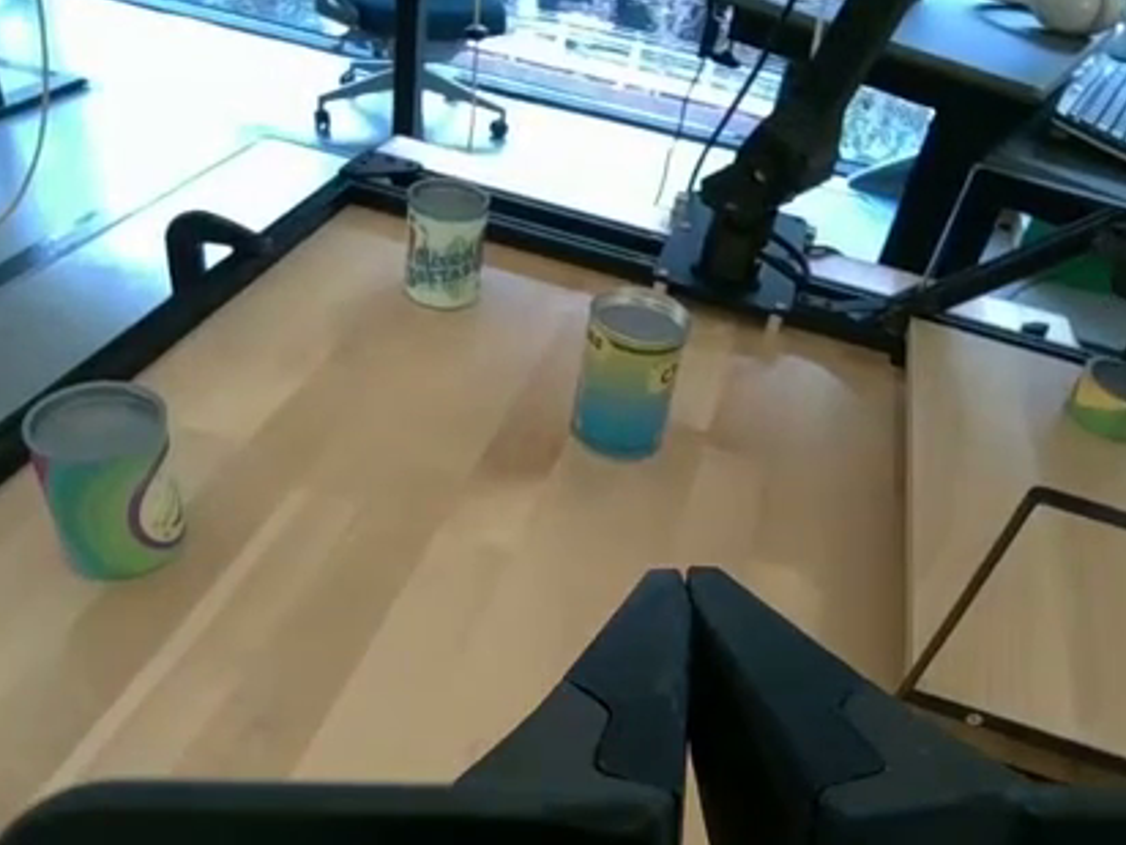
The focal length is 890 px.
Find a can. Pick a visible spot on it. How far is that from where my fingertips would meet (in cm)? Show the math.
Where the fingertips would meet: pixel (674, 606), depth ≈ 11.0 cm
Can: pixel (97, 430), depth ≈ 44.2 cm
Ahead = object depth − fingertip depth = 44.2 − 11.0 = 33.2 cm
Right of the fingertips ≈ -25.9 cm
Down from the fingertips ≈ -3.0 cm
Total distance = √(ahead² + right² + down²) = √(33.2² + (-25.9)² + (-3.0)²) = 42.2 cm
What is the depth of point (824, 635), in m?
0.52
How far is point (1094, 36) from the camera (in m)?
1.29
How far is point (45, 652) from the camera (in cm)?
43.2
